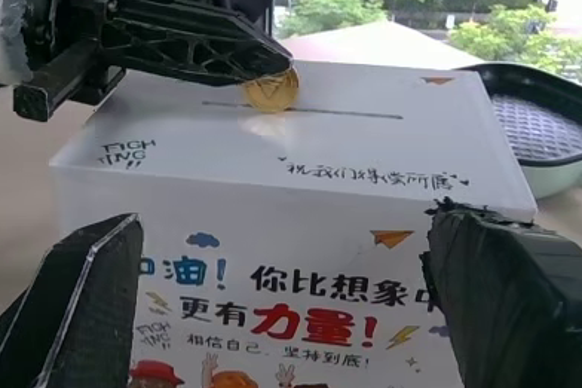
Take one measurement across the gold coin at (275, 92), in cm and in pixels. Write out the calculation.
True span ≈ 2.1 cm
Edges: (248, 102), (299, 85)
Apparent span = sqrt((299 - 248)^2 + (102 - 85)^2) = 54 px
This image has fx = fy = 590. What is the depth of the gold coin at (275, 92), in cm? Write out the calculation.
Depth = focal length * true span / apparent span = 590 * 2.1 / 54 = 22.9 cm
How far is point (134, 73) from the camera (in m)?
0.257
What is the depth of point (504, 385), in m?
0.075
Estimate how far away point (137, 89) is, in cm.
24.6
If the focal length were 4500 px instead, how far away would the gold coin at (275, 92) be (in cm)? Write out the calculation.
Depth = focal length * true span / apparent span = 4500 * 2.1 / 54 = 175.0 cm
